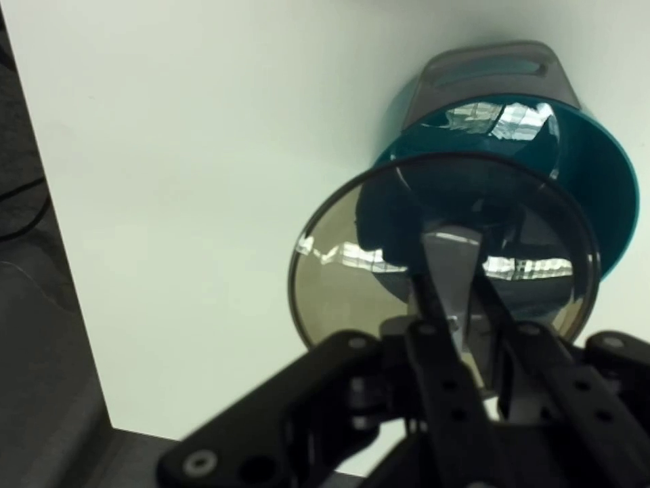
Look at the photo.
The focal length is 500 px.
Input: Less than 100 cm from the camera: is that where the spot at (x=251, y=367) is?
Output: Yes
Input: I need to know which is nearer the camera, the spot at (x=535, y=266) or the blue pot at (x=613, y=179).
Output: The spot at (x=535, y=266) sits closer.
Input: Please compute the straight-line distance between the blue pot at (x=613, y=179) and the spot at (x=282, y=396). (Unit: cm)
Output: Estimated: 18.8 cm.
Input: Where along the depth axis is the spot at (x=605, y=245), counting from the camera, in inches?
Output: About 9.0 in.
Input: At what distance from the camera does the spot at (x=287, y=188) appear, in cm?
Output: 30.1 cm or so.
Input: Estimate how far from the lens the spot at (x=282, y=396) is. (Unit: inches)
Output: I'd say 4.0 in.
